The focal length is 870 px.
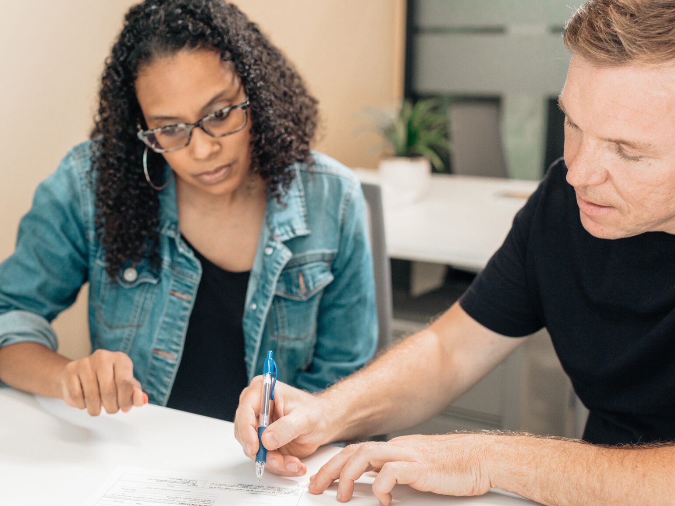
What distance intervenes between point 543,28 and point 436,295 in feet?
5.25

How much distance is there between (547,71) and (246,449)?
9.63ft

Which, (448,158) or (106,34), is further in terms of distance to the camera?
(448,158)

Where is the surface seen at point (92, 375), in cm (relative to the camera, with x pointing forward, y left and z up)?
(118, 34, -17)

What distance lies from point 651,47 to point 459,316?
0.52 metres

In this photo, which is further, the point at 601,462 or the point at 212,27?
the point at 212,27

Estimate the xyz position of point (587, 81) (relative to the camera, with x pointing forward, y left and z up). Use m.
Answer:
(1.09, -0.31, 0.21)

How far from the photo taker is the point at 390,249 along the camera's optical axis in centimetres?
227

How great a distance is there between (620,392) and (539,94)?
2.61 metres

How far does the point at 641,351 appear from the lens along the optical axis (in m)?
1.21

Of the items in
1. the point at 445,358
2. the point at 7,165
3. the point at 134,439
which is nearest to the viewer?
the point at 134,439

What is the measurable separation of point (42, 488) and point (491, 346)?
727mm

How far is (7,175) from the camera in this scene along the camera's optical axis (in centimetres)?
213

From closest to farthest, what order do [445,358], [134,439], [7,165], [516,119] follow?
[134,439], [445,358], [7,165], [516,119]

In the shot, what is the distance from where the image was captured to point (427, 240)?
89.6 inches

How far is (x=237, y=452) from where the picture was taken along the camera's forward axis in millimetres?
1126

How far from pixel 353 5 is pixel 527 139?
92 cm

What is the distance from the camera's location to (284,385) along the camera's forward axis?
3.80ft

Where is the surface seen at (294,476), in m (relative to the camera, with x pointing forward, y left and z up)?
(1.06, 0.05, -0.28)

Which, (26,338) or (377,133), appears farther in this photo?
(377,133)

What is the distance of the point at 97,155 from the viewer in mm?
1525

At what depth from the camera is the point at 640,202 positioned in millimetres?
1105

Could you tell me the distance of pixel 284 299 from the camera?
1554 millimetres
